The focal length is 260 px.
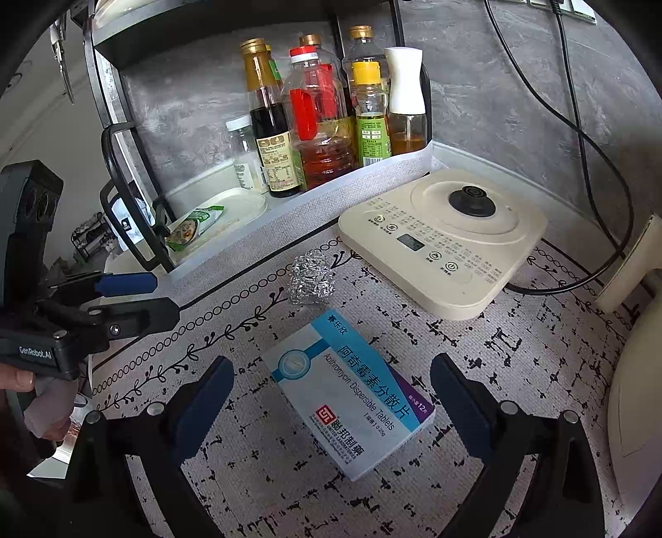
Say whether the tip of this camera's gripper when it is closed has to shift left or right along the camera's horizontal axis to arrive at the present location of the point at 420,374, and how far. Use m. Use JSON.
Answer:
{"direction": "right", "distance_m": 0.062}

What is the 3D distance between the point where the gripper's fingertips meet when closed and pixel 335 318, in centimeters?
5.2

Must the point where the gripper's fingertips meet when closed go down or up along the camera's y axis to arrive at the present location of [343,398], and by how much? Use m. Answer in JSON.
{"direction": "down", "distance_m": 0.031}

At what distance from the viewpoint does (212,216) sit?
12.22 inches

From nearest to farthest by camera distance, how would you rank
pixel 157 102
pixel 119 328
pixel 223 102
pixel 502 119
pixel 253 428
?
pixel 119 328, pixel 253 428, pixel 502 119, pixel 157 102, pixel 223 102

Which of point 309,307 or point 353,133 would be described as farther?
point 353,133

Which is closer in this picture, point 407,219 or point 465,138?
point 407,219

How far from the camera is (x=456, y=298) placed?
0.17 m

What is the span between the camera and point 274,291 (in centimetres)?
23.8

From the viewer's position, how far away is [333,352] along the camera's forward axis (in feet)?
0.53

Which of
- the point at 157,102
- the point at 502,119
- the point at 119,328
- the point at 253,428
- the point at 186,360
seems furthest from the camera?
the point at 157,102

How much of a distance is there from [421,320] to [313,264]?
97mm

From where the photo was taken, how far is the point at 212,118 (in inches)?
12.73

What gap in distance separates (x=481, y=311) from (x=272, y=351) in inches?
6.19

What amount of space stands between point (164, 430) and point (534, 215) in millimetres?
357

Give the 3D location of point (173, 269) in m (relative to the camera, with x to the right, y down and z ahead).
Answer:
(-0.165, -0.015, 0.230)

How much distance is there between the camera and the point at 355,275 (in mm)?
236

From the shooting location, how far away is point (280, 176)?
13.41 inches

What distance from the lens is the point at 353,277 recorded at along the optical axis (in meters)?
0.23

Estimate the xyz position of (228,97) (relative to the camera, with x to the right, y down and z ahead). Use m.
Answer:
(-0.171, -0.311, 0.315)

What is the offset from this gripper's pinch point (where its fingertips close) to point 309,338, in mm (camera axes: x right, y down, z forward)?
(-16, 1, 42)

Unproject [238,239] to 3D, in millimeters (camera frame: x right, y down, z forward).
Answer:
(-99, -48, 259)

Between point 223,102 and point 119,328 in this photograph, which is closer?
point 119,328

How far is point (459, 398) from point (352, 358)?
0.273 ft

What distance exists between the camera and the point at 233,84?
0.992 feet

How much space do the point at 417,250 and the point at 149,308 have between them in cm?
20.0

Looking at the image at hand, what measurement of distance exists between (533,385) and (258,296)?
0.827ft
